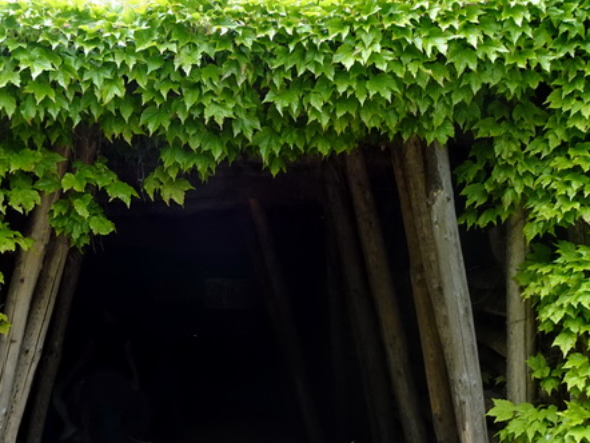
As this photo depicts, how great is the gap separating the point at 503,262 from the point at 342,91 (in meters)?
1.63

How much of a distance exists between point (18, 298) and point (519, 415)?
9.20 feet

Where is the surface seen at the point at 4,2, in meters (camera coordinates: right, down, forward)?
(-1.36, -1.01, 3.71)

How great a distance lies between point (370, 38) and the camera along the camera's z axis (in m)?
3.75

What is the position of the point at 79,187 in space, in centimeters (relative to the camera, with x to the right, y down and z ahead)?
(-113, -17, 407)

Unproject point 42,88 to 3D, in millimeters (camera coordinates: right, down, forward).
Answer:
(-1181, -610, 3660)

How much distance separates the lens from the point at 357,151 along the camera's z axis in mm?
5564

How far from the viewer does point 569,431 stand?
360 centimetres

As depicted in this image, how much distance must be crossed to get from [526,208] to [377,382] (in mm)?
3267

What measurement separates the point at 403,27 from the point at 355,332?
379 cm

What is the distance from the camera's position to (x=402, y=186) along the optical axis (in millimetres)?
4717

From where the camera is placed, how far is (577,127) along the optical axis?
3771 millimetres

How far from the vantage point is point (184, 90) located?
12.4 feet

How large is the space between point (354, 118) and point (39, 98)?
1503mm

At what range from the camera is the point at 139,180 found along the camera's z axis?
5881 mm

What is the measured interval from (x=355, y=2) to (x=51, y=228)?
2080 millimetres

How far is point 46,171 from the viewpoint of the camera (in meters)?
4.04

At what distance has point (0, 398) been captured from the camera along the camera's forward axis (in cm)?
447
